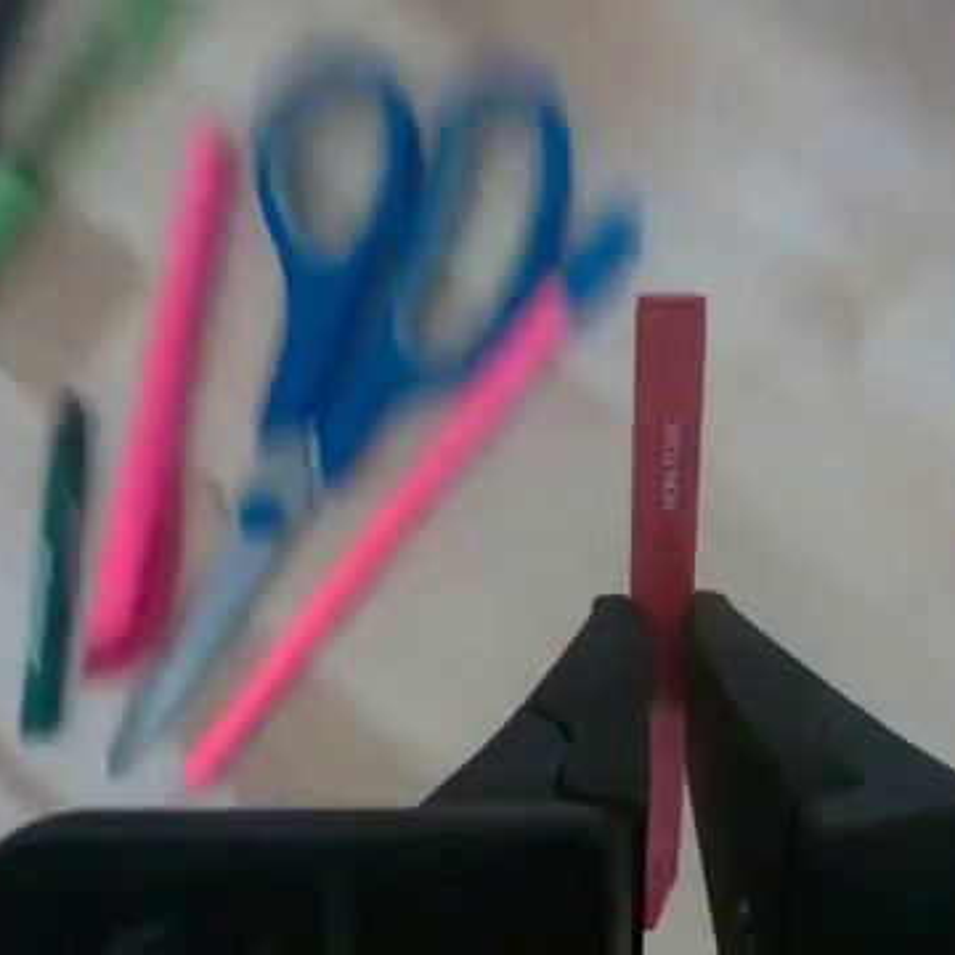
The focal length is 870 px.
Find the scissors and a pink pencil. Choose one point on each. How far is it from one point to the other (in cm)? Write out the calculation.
Scissors: pixel (359, 362), depth ≈ 19.9 cm
Pink pencil: pixel (139, 545), depth ≈ 20.8 cm
Difference across the image ≈ 7.1 cm
Depth difference = 20.8 − 19.9 = 0.9 cm
Total distance = √(difference across the image² + depth difference²) = √(7.1² + 0.9²) = 7.2 cm
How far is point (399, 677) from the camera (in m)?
0.207
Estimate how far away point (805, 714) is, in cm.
7.3
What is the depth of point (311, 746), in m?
0.211
